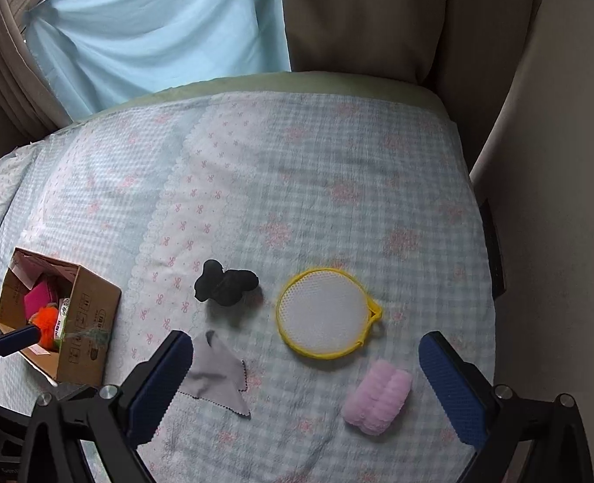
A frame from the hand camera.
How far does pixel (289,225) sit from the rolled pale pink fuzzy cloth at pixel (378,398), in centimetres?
roughly 25.2 cm
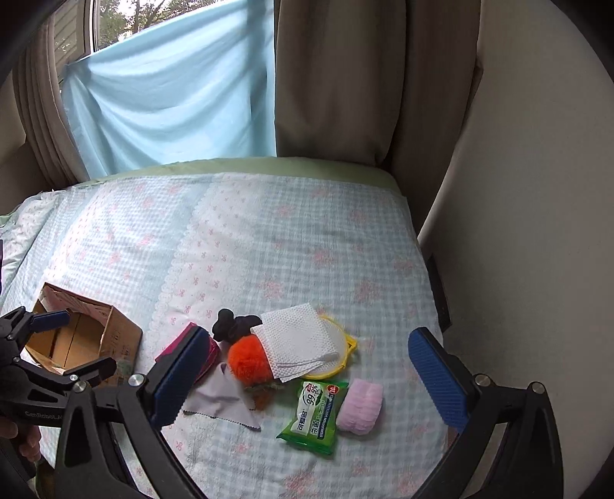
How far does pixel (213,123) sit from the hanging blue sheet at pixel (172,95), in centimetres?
roughly 24.2 cm
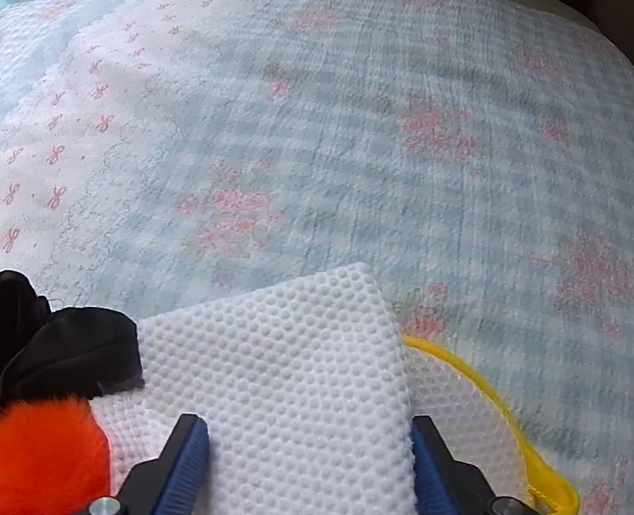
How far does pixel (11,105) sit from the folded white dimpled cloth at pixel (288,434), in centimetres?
roughly 35.8 cm
